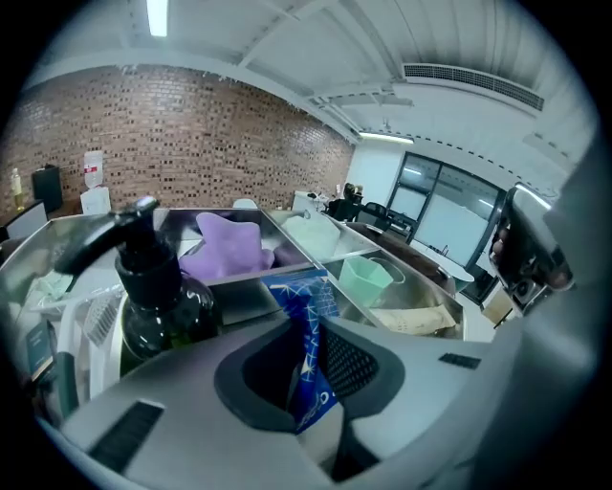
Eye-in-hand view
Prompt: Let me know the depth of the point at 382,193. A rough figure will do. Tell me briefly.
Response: From the viewpoint of this photo, the point at 382,193 is 454 cm away.

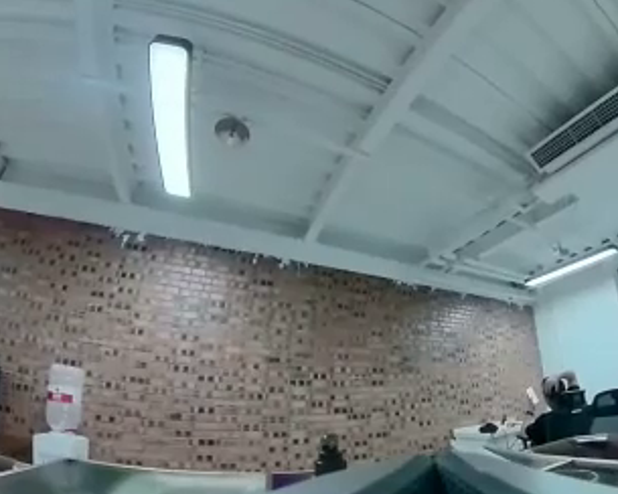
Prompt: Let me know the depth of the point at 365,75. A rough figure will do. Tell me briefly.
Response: From the viewpoint of this photo, the point at 365,75 is 217 cm away.

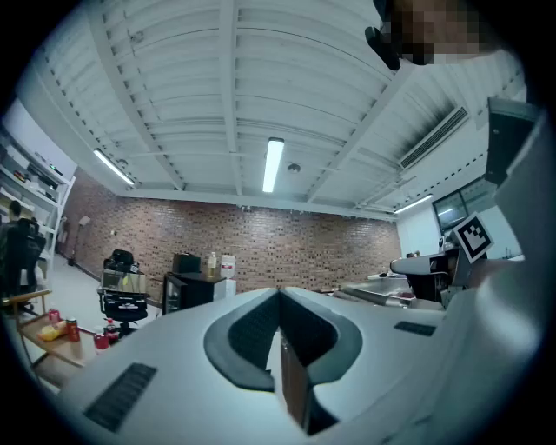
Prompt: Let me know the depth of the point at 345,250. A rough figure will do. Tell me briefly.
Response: From the viewpoint of this photo, the point at 345,250 is 350 cm away.

